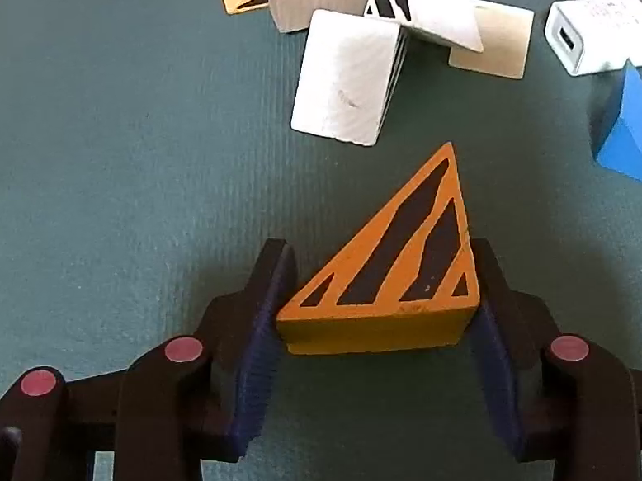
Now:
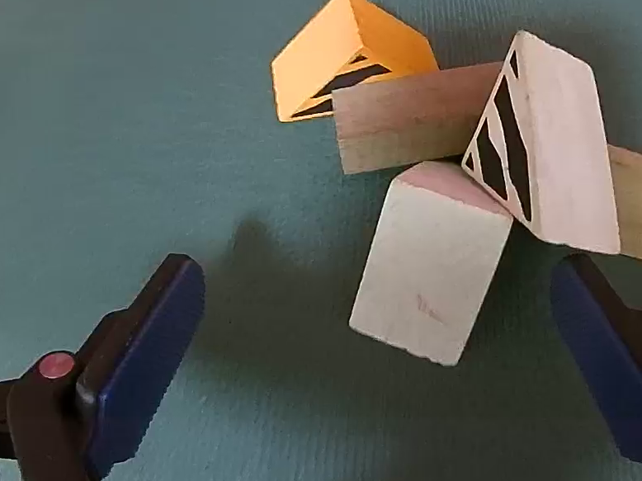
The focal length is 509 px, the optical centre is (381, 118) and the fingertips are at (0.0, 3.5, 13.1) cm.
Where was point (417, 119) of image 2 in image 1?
out of view
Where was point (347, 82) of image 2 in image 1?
out of view
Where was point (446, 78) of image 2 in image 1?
out of view
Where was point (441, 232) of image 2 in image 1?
[352, 39]
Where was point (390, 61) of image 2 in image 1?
out of view
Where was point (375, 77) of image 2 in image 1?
out of view
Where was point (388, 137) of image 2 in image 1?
[309, 2]
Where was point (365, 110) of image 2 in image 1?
out of view
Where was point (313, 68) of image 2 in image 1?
out of view
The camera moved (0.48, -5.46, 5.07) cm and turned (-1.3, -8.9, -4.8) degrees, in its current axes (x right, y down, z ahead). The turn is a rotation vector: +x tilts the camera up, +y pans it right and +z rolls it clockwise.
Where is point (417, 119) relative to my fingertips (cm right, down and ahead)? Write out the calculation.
Same point in image 1: out of view, so can't triangulate
Depth by eye: about 14.7 cm
Right of the camera = (x - centre x) * depth / focal length = (417 - 381) * 14.7 / 509 = 1.0 cm
Down from the camera = (y - centre y) * depth / focal length = (119 - 118) * 14.7 / 509 = 0.0 cm
From the fingertips = (right, down, depth) - fingertips = (1.0, 0.0, 14.7) - (0.0, 3.5, 13.1) = (1.0, -3.5, 1.6) cm
Between the fingers? no
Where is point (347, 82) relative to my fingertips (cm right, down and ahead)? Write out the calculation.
Same point in image 1: out of view, so can't triangulate
Depth by eye: about 15.6 cm
Right of the camera = (x - centre x) * depth / focal length = (347 - 381) * 15.6 / 509 = -1.0 cm
Down from the camera = (y - centre y) * depth / focal length = (82 - 118) * 15.6 / 509 = -1.1 cm
From the fingertips = (right, down, depth) - fingertips = (-1.0, -1.1, 15.6) - (0.0, 3.5, 13.1) = (-1.0, -4.6, 2.5) cm
Between the fingers? no
